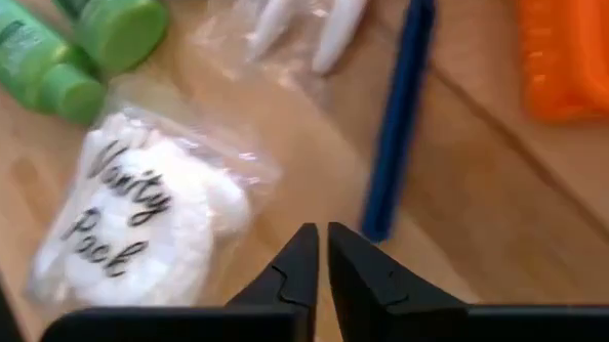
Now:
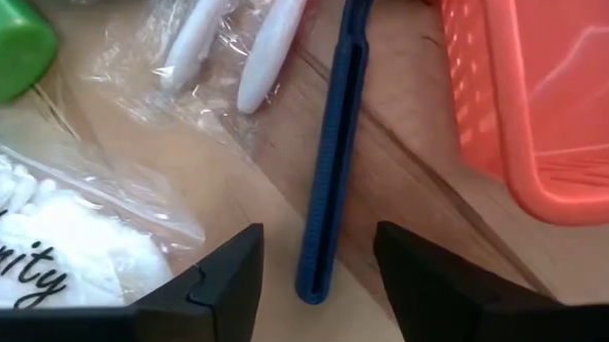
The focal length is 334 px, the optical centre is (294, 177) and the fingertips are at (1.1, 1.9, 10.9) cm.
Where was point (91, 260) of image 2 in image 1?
[189, 186]
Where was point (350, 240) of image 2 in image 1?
[413, 186]
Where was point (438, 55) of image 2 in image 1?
[506, 13]
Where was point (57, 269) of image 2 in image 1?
[163, 193]
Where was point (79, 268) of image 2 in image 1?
[179, 191]
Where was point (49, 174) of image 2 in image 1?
[157, 124]
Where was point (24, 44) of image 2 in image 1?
[145, 20]
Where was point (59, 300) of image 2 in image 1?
[163, 218]
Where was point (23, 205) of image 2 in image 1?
[138, 145]
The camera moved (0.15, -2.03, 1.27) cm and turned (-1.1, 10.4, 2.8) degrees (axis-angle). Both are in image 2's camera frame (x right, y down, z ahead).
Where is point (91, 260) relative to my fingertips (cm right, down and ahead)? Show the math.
In image 1: (189, 186)
Lens distortion: small
Without the rotation = (189, 186) rotated by (1.1, -10.4, -2.8) degrees = (118, 187)
Disparity in y = 187 - 260 = -73 px
Pixels from centre = 187 - 177 = 10 px
Depth = (focal length × move down - pixels from centre × move ahead) / disparity = (334 × (-2.03) - 10 × 1.27) / (-73) = (-678.02 - 12.7) / (-73) = -690.72 / (-73) = 9.5 cm
Right of the camera = (x - centre x) × depth / focal length = (91 - 294) × 9.5 / 334 = -5.8 cm
Down from the camera = (y - centre y) × depth / focal length = (260 - 177) × 9.5 / 334 = 2.4 cm
Offset = (right, down, depth) - fingertips = (-5.8, 2.4, 9.5) - (1.1, 1.9, 10.9) = (-6.9, 0.5, -1.4) cm
Would closing now pinch that exact spot? no
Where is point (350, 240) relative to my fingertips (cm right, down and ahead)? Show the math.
In image 1: (413, 186)
Lens distortion: small
Without the rotation = (413, 186) rotated by (1.1, -10.4, -2.8) degrees = (348, 175)
Disparity in y = 175 - 240 = -65 px
Pixels from centre = 175 - 177 = -2 px
Depth = (focal length × move down - pixels from centre × move ahead) / disparity = (334 × (-2.03) - (-2) × 1.27) / (-65) = (-678.02 - (-2.54)) / (-65) = -675.48 / (-65) = 10.4 cm
Right of the camera = (x - centre x) × depth / focal length = (350 - 294) × 10.4 / 334 = 1.7 cm
Down from the camera = (y - centre y) × depth / focal length = (240 - 177) × 10.4 / 334 = 2.0 cm
Offset = (right, down, depth) - fingertips = (1.7, 2.0, 10.4) - (1.1, 1.9, 10.9) = (0.6, 0.1, -0.5) cm
Would closing now pinch that exact spot? yes
